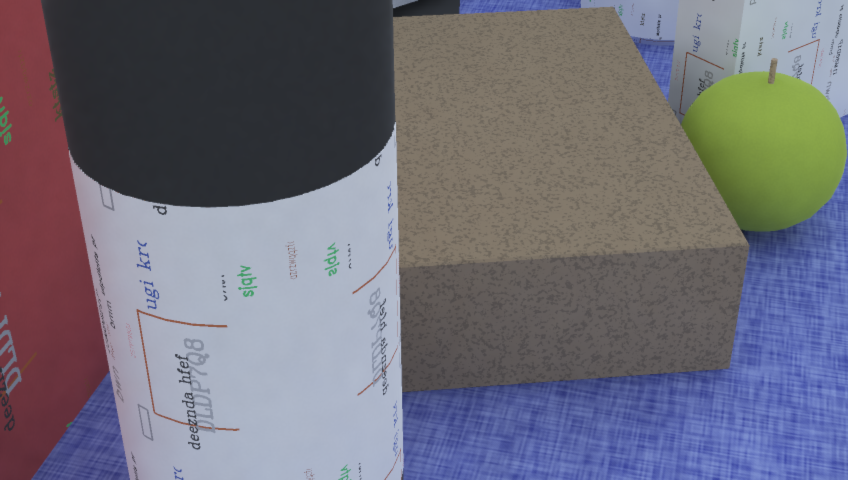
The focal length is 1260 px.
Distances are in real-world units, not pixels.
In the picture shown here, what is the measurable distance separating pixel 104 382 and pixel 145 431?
14.6 cm

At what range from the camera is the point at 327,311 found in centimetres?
28.9

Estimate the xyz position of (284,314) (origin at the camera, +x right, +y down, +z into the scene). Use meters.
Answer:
(-0.031, 0.017, 0.283)

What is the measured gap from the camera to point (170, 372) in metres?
0.293

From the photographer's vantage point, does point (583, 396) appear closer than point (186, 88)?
No

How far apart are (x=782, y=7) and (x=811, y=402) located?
18.7 cm

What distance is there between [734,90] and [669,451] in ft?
0.528

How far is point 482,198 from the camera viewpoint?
0.445 metres

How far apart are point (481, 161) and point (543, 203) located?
0.118 feet

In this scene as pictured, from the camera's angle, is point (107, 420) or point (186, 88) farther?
point (107, 420)

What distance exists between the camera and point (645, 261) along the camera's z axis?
420 mm

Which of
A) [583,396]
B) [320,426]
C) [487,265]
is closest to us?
[320,426]

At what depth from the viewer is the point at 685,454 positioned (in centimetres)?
41.7

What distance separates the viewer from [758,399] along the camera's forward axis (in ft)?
1.442

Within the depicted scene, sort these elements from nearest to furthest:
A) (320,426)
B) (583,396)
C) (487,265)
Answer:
(320,426)
(487,265)
(583,396)

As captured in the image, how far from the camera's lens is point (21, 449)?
1.311 ft

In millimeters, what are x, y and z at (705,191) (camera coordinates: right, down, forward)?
(100, -17, 448)

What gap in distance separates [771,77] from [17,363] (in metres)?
0.304

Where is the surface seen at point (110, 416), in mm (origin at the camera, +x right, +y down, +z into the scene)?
(-108, 61, 435)

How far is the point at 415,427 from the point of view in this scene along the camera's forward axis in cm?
42.9

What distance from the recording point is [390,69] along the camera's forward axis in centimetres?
28.1

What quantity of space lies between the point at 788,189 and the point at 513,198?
0.120 meters

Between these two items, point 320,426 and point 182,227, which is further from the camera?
point 320,426
